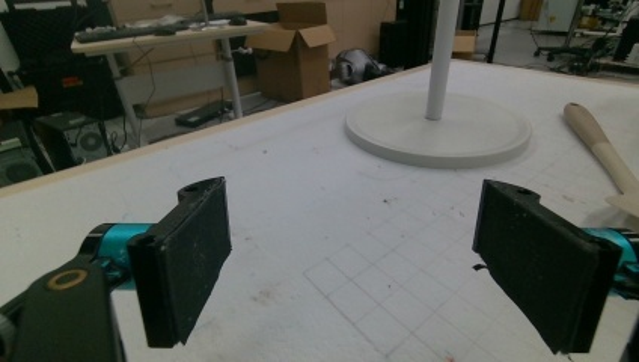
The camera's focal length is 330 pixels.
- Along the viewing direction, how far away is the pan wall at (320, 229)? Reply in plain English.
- I don't see any pan wall in this image.
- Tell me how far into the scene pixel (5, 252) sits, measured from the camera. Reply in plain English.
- Maybe 24 cm.
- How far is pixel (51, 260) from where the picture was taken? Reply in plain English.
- I'd say 23 cm.
